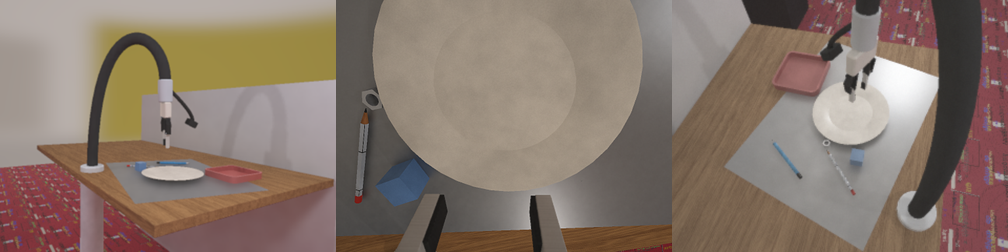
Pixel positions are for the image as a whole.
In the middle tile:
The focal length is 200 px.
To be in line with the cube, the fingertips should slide 9.8 centimeters to the left.
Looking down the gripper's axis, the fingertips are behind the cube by 8.1 centimeters.
